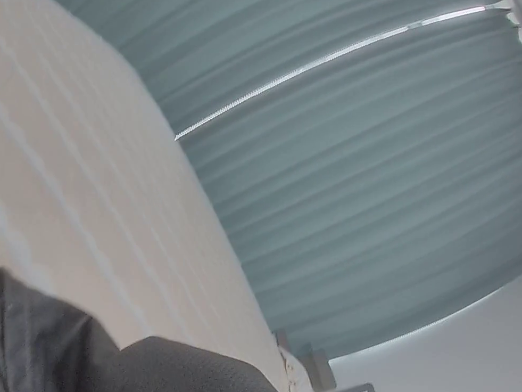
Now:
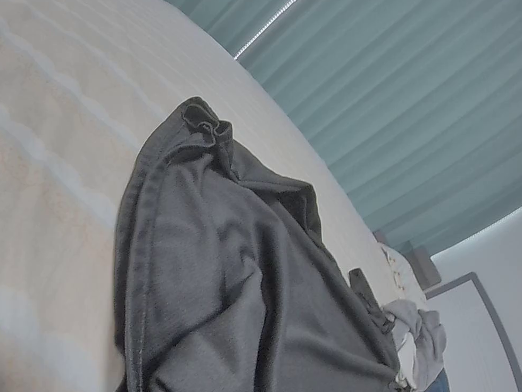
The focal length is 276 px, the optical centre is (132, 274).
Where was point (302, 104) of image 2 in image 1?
[236, 195]
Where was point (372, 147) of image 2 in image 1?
[293, 252]
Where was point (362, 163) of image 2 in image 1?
[279, 265]
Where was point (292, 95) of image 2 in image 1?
[228, 185]
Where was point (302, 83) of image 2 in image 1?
[240, 176]
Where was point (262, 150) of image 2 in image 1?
[154, 311]
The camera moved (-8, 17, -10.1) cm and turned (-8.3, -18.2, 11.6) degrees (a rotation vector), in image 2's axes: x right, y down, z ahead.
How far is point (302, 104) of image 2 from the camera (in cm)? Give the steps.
Same point in image 1: (236, 195)
Lens distortion: too large to triangulate
Depth by eye ≈ 114.7 cm
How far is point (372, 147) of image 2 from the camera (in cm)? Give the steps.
Same point in image 1: (293, 252)
Lens distortion: too large to triangulate
Depth by eye ≈ 108.8 cm
